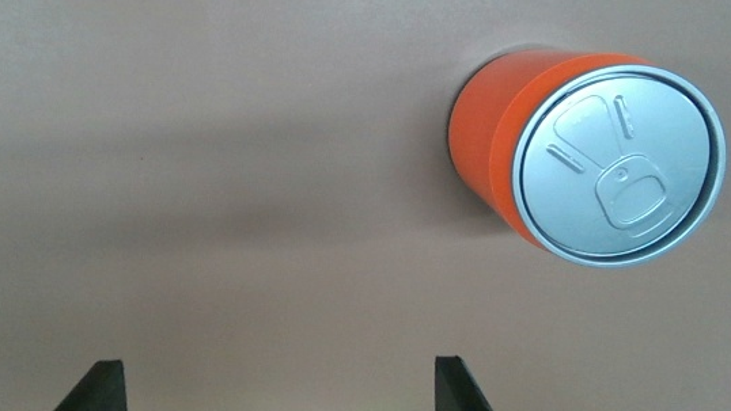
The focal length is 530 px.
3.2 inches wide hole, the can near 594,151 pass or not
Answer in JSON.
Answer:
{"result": false}
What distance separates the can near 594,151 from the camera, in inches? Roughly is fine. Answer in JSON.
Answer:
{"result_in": 16}
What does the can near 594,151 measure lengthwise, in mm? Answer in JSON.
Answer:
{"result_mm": 249}
